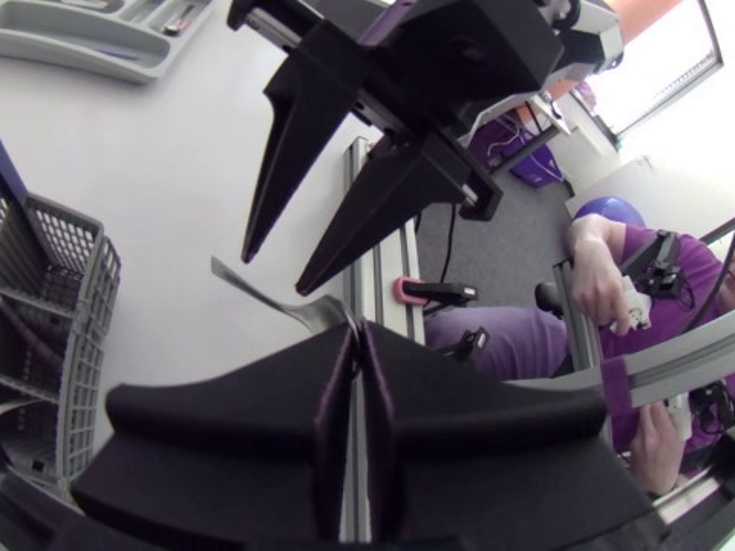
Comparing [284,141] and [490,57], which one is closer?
[490,57]

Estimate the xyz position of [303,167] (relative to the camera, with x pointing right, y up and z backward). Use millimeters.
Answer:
(-23, 39, -120)

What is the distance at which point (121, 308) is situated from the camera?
0.248 metres

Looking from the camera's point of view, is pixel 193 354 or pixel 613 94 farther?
pixel 613 94

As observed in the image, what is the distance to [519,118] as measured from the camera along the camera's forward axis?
1.556 metres

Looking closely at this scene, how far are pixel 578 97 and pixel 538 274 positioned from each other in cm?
172.4

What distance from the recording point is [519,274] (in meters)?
2.027

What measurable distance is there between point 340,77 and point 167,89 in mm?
375

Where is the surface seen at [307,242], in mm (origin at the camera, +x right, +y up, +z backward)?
(-68, 37, -383)

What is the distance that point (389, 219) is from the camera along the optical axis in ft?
0.459

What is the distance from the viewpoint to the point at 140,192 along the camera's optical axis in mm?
289

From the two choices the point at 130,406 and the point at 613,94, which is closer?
the point at 130,406

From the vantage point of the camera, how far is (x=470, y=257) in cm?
179.5

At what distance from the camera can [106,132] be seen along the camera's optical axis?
280 millimetres

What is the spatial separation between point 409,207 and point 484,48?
71 millimetres

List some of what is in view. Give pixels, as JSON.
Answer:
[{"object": "spoon", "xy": [268, 293]}]

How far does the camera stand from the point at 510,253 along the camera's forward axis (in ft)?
6.749

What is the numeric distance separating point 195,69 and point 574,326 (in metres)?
0.749
